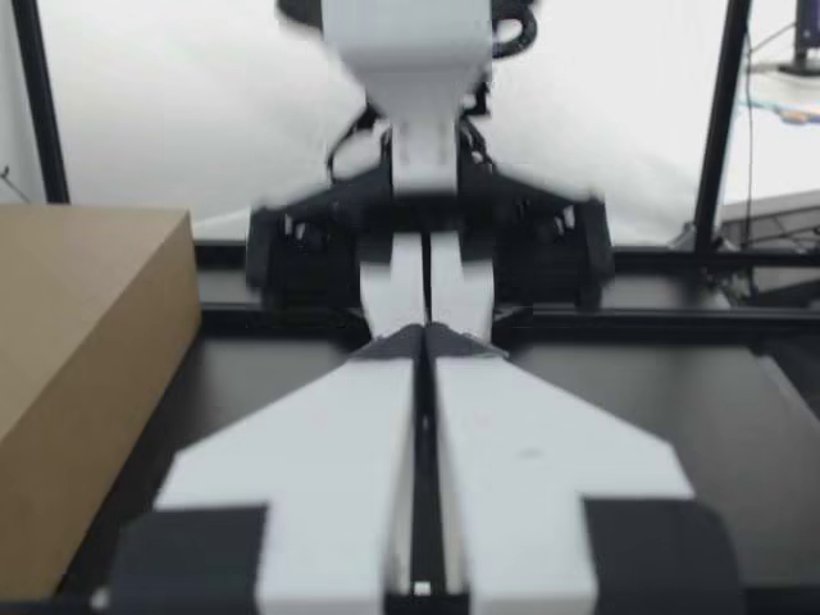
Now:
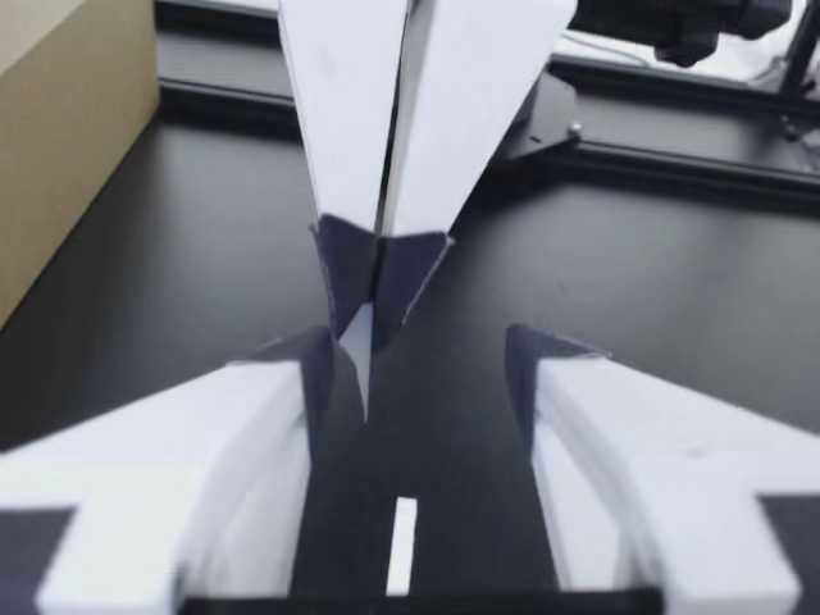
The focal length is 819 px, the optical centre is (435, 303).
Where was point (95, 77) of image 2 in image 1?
[158, 308]
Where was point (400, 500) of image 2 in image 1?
[418, 589]
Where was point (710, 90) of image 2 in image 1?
[640, 255]
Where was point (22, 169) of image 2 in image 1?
[115, 380]
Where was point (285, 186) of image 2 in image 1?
[306, 373]
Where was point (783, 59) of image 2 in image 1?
[692, 224]
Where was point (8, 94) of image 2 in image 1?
[107, 326]
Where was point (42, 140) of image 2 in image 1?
[127, 357]
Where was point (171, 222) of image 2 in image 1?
[221, 410]
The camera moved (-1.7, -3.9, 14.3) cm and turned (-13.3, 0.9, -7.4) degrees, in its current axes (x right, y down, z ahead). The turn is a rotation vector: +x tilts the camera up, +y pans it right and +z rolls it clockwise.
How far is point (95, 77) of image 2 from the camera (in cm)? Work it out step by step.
Match in image 1: (158, 308)
Lens distortion: small
Without the rotation = (158, 308) rotated by (13.3, -0.9, 7.4) degrees = (149, 76)
Disparity in x = 149 - 95 = 54 px
Pixels from centre = 149 - 435 = -286 px
Depth = (focal length * move right - pixels from centre * move ahead) / disparity = (819 * (-1.7) - (-286) * 14.3) / 54 = (-1392.3 - (-4089.8)) / 54 = 2697.5 / 54 = 50.0 cm
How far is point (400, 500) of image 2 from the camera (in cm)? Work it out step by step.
Match in image 1: (418, 589)
Lens distortion: small
Without the rotation = (418, 589) rotated by (13.3, -0.9, 7.4) degrees = (383, 384)
Disparity in y = 384 - 500 = -116 px
Pixels from centre = 384 - 303 = 81 px
Depth = (focal length * move down - pixels from centre * move ahead) / disparity = (819 * (-3.9) - 81 * 14.3) / (-116) = (-3194.1 - 1158.3) / (-116) = -4352.4 / (-116) = 37.5 cm
